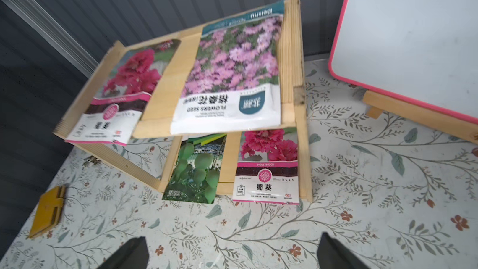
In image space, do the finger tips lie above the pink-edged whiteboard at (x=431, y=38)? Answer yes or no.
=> No.
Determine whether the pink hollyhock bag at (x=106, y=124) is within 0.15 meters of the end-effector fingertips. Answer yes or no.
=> No.
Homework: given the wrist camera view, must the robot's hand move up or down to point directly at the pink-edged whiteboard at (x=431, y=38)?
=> Up.
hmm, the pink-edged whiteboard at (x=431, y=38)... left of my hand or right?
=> Right.
